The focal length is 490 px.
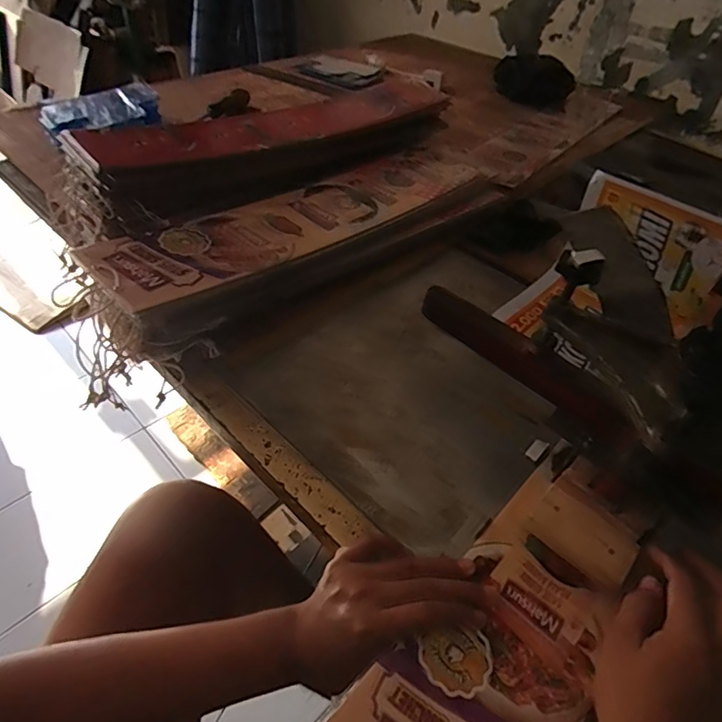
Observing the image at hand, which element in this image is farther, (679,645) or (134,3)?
(134,3)

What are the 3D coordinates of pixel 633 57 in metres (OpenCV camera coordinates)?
(0.835, -0.928, 1.514)

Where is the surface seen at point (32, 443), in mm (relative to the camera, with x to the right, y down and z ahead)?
(-1013, 256, 1527)

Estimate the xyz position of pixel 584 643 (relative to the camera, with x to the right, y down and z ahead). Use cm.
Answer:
(16.7, 21.1, 37.0)

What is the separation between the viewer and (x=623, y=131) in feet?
3.54

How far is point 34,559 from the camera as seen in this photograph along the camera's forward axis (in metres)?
1.24

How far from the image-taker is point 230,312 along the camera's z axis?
20.68 inches

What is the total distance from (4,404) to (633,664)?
181.8 cm

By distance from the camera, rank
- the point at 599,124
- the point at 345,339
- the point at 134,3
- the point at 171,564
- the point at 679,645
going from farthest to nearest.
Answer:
the point at 134,3
the point at 599,124
the point at 171,564
the point at 345,339
the point at 679,645

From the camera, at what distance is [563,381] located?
0.45 m

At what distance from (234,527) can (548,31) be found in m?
1.82

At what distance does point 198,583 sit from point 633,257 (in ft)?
2.15

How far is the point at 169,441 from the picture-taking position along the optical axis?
1.50m

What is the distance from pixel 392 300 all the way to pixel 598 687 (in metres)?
0.43

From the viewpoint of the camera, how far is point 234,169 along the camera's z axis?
2.027 ft

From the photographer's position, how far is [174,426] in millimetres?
1542

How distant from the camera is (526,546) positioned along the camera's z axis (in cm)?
41.8

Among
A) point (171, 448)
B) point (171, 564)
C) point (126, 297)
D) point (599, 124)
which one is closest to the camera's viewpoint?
point (126, 297)

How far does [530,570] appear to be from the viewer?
0.40m

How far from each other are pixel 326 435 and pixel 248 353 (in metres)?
0.13

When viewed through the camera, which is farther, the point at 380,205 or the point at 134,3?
the point at 134,3

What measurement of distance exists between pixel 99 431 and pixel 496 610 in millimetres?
1474

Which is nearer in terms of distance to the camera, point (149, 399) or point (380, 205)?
point (380, 205)
